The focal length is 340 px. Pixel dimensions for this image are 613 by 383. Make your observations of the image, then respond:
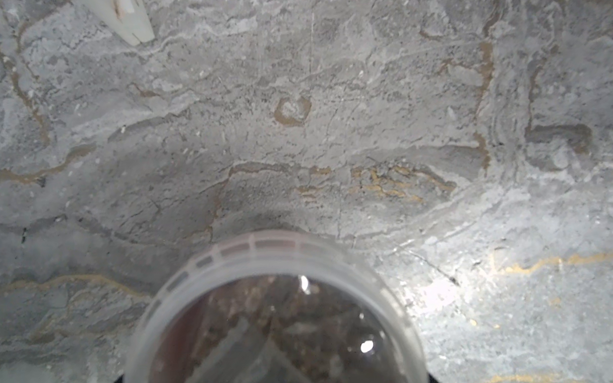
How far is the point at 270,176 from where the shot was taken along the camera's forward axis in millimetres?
133

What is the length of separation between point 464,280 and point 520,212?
3.3cm

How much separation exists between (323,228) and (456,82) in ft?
0.24

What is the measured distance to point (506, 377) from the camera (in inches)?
5.73

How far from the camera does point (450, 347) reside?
0.14m

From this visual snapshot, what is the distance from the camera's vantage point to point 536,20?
13.7 centimetres

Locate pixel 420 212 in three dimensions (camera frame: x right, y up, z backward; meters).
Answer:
(0.044, -0.008, -0.138)

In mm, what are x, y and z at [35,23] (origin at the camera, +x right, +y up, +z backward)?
(-104, 60, -122)

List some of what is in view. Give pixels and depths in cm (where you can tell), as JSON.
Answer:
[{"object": "seed container", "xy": [273, 376]}, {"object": "table", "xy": [322, 99], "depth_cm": 13.3}]

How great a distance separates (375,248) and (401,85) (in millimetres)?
60

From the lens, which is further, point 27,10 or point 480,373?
point 480,373

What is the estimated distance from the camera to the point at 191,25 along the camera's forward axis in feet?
0.42

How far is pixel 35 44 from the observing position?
122 millimetres

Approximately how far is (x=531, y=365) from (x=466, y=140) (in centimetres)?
9.1

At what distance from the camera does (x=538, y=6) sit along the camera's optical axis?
0.450 ft

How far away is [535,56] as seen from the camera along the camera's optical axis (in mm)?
138

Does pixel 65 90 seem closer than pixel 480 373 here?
Yes
